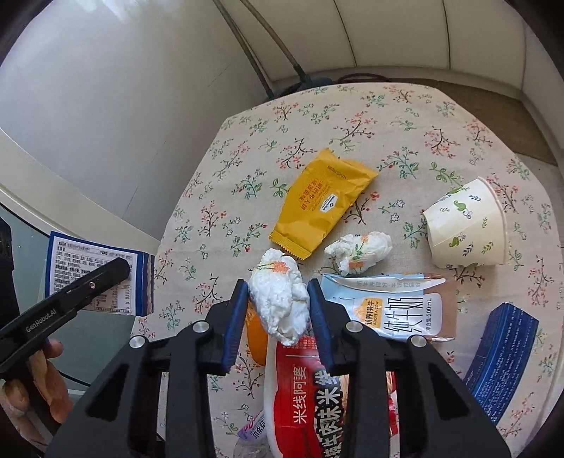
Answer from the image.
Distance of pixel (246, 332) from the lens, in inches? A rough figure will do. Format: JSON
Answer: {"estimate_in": 8}
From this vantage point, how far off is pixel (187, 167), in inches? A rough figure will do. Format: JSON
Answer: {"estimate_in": 21}
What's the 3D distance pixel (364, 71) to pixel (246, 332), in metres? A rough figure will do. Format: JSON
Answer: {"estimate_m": 0.97}
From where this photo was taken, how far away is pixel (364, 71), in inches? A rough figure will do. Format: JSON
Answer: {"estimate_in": 26}
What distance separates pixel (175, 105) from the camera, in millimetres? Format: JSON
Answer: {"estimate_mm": 460}
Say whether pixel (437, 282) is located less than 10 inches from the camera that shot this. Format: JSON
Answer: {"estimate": true}
